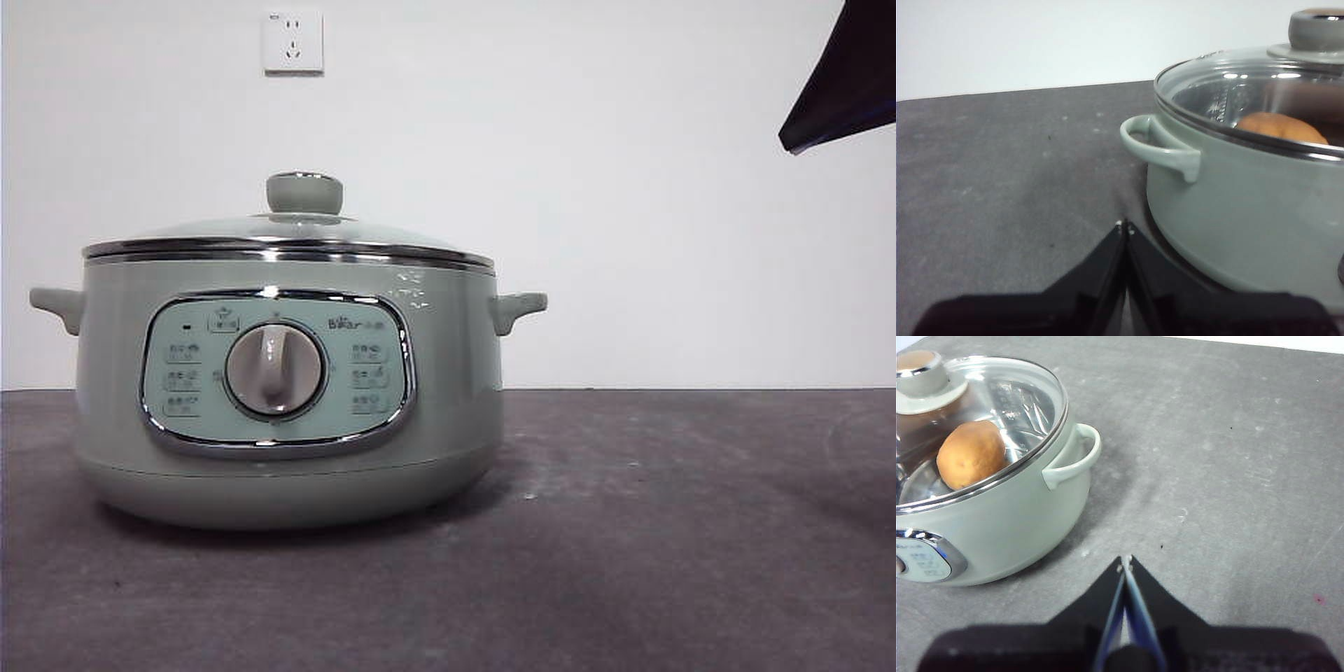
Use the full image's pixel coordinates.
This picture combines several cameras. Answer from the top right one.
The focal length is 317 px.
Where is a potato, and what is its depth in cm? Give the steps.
Location: (1282, 129)
Opposite edges: (1242, 118), (1321, 134)
Span in pixels = √((1321 - 1242)² + (134 - 118)²) = 81 px
True span ≈ 7.8 cm
Depth = focal length · true span / span in pixels = 317 · 7.8 / 81 = 30.5 cm
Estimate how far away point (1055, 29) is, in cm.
70.3
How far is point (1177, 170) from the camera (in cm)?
23.1
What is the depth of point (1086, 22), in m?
0.708
